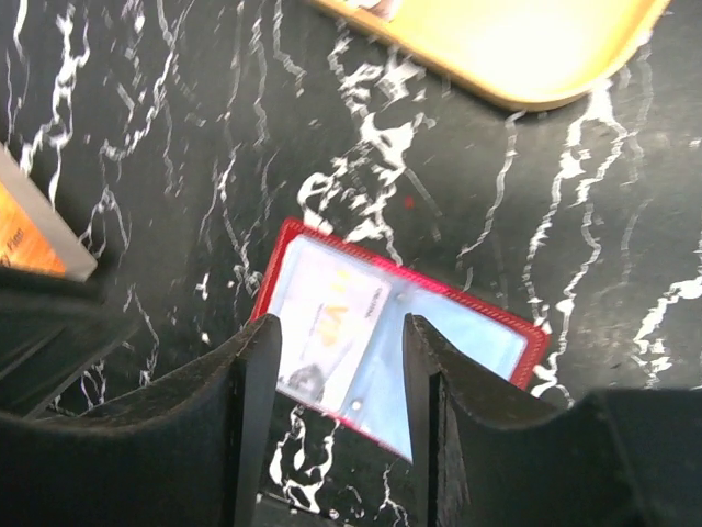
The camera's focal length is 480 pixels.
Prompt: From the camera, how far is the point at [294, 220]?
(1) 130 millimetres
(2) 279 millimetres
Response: 2

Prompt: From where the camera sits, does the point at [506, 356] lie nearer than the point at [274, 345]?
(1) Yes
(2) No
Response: 2

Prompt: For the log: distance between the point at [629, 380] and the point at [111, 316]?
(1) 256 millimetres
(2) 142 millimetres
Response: 1

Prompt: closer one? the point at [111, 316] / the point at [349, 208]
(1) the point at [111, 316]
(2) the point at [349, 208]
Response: 1

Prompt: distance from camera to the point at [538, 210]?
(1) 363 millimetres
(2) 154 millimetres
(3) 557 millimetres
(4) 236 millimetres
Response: 4

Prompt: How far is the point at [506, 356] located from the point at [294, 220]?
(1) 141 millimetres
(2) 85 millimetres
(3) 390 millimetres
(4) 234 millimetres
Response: 1

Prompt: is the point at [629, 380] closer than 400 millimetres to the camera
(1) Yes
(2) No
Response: 1

